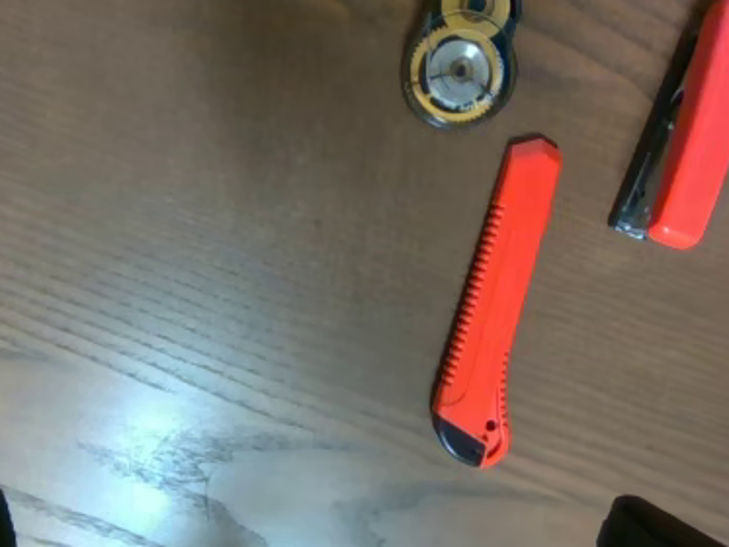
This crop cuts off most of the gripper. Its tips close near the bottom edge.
Estimate the straight-line distance from the gripper tips to the red cutter at (468, 401).
Options: 40.5 centimetres | 20.3 centimetres
20.3 centimetres
